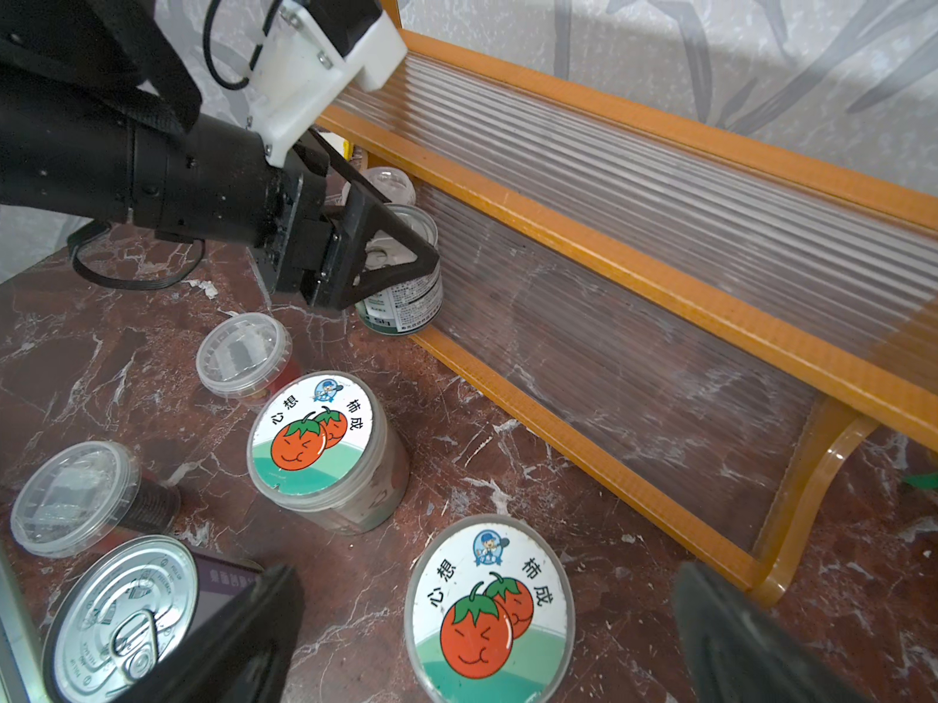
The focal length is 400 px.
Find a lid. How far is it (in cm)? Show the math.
Pixel: (489, 599)
Opposite edges: (405, 608), (573, 608)
Size in pixels = 573 − 405 = 168 px
Physical size ≈ 8.2 cm
Depth = focal length × physical size / size in pixels = 400 × 8.2 / 168 = 19.5 cm
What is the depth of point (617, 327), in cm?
37.9
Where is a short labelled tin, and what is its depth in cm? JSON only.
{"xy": [403, 309], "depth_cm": 30.5}
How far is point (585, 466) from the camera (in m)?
0.290
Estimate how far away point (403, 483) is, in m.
0.299
